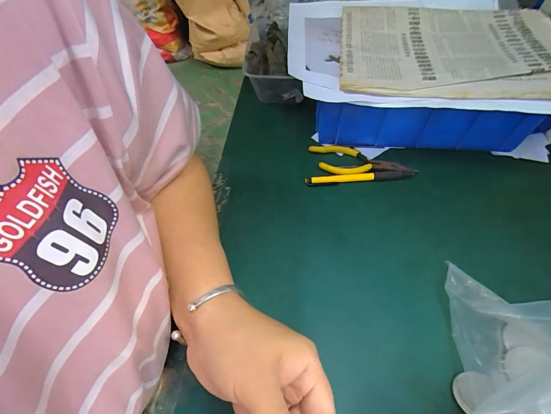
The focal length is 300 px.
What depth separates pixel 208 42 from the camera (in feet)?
6.351

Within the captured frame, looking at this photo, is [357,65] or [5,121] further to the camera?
[357,65]

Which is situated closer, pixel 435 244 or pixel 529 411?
pixel 529 411

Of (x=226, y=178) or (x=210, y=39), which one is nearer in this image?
(x=226, y=178)

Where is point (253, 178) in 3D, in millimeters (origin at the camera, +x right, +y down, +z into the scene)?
(-29, -38, 404)

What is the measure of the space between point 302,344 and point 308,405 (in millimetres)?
35

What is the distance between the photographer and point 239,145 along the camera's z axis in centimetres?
43.6

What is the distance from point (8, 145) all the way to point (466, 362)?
360mm

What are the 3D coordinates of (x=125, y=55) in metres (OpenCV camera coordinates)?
(-0.091, -0.093, 0.184)

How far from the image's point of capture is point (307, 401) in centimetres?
18.8

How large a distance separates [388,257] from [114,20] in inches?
12.49

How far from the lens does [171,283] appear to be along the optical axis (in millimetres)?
226

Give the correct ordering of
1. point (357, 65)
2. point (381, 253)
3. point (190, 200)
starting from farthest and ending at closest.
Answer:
1. point (357, 65)
2. point (381, 253)
3. point (190, 200)

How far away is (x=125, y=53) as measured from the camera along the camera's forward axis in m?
0.184

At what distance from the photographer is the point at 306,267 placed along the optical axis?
0.334 metres

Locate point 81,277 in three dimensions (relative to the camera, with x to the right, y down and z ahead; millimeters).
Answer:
(-105, 38, 163)

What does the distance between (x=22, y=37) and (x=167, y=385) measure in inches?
10.78

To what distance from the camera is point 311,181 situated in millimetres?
393

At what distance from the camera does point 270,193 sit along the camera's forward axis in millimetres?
389

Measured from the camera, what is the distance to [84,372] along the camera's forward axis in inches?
6.76

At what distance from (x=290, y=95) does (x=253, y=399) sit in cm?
41.8

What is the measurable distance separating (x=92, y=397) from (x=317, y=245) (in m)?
0.240

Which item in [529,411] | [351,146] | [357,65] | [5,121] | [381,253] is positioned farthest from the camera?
[351,146]
